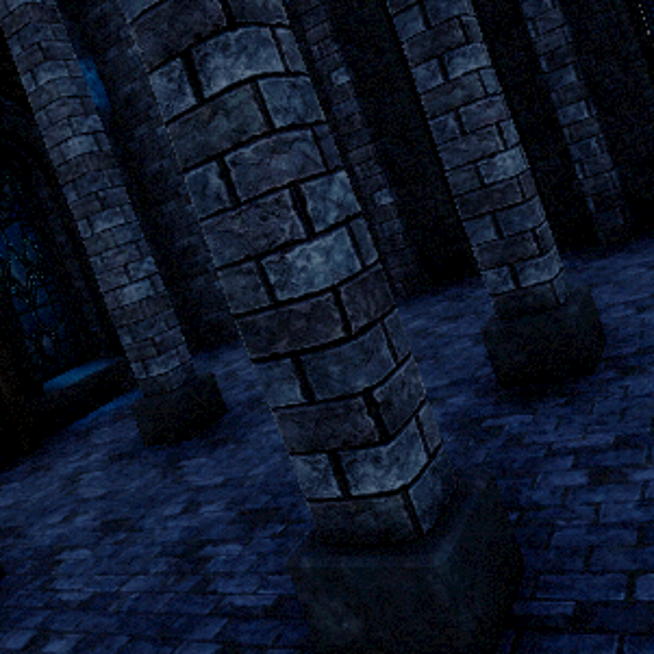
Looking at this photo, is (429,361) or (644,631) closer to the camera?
(644,631)

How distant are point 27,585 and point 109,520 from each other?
2.86ft

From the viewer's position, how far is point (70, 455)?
27.9ft

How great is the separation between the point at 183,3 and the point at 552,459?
319cm

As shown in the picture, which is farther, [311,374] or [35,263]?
[35,263]

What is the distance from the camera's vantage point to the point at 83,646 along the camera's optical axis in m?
3.91

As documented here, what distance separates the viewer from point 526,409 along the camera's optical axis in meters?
5.06

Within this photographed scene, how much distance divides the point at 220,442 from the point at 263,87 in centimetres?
487

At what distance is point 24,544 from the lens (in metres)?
5.88

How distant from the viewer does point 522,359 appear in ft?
17.9

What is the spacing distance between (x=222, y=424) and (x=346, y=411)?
4962mm

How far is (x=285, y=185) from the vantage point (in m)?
2.51

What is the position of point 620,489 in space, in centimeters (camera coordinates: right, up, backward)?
(143, -79, -367)

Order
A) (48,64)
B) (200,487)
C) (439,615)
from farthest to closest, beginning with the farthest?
(48,64), (200,487), (439,615)

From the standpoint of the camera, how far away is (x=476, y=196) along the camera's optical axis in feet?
17.3

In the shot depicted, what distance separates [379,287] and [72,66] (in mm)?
5687

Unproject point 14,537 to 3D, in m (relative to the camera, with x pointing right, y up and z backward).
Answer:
(-2.82, -1.86, -6.15)

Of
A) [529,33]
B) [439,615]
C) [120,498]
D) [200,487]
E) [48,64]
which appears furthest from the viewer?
[529,33]

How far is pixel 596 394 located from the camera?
4916 millimetres

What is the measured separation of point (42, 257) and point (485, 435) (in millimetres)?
8682

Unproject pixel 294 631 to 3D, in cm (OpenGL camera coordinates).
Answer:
(-17, -142, -340)

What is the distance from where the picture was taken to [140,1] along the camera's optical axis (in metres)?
2.51

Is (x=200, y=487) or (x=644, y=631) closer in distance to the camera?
(x=644, y=631)
